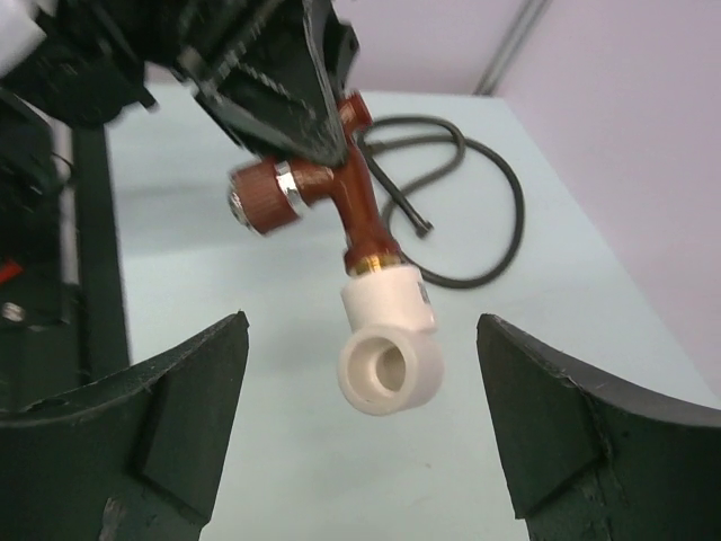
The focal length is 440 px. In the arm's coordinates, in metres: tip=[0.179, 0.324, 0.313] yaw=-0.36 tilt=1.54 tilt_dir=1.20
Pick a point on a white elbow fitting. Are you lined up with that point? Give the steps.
White elbow fitting: pixel (391, 357)
Spot straight below the gripper: (335, 369)
Gap right in the image ~ 0.023 m
Gap up in the image ~ 0.007 m
Image right, in the arm's axes = (cos(yaw), sin(yaw)) = (cos(-0.36), sin(-0.36)) = (0.936, -0.352)
Image up, in the arm's axes = (-sin(yaw), cos(yaw)) = (0.352, 0.936)
Move = gap right * image right + gap up * image up = 0.023 * (0.936, -0.352) + 0.007 * (0.352, 0.936) = (0.024, -0.002) m
New position = tip + move = (0.179, 0.324) + (0.024, -0.002) = (0.203, 0.322) m
Distance to move = sqrt(0.024**2 + (-0.002)**2) = 0.024 m
Lined up (within 0.02 m)? 0.024 >= 0.02, so no
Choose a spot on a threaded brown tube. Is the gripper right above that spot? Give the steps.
Threaded brown tube: pixel (344, 185)
Spot straight below the gripper: (335, 369)
Gap right in the image ~ -0.004 m
Gap up in the image ~ 0.087 m
Image right, in the arm's axes = (cos(yaw), sin(yaw)) = (cos(-0.36), sin(-0.36)) = (0.936, -0.352)
Image up, in the arm's axes = (-sin(yaw), cos(yaw)) = (0.352, 0.936)
Move = gap right * image right + gap up * image up = -0.004 * (0.936, -0.352) + 0.087 * (0.352, 0.936) = (0.027, 0.083) m
New position = tip + move = (0.179, 0.324) + (0.027, 0.083) = (0.206, 0.407) m
Distance to move = sqrt(0.027**2 + 0.083**2) = 0.087 m
Lined up (within 0.02 m)? 0.087 >= 0.02, so no
